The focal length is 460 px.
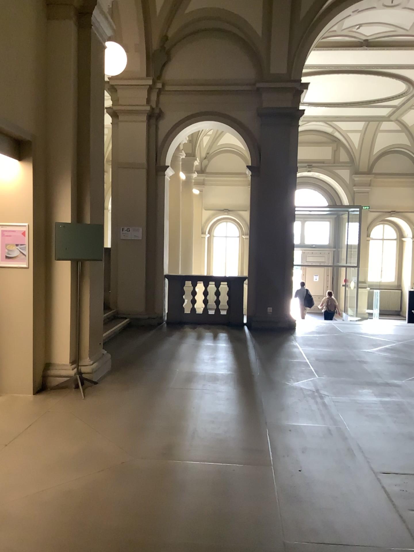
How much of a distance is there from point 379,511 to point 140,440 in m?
1.83

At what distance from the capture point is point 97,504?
2764mm

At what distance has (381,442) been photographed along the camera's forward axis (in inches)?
148

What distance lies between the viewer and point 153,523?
257 cm

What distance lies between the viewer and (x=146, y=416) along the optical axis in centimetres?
422

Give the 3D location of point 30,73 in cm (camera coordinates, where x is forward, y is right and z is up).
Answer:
(473, -181, 202)

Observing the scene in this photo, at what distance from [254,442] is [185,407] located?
97cm

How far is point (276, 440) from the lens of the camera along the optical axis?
3.77m

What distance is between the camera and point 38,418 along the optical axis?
162 inches

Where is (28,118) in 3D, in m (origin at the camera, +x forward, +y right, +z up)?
(4.73, -1.83, 1.56)

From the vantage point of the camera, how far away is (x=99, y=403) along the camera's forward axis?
4.55 meters

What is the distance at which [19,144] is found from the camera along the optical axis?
4.62m

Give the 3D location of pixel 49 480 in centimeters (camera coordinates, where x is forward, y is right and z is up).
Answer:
(303, -103, -139)

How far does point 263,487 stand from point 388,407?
2.11m

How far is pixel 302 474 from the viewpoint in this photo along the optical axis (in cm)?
319
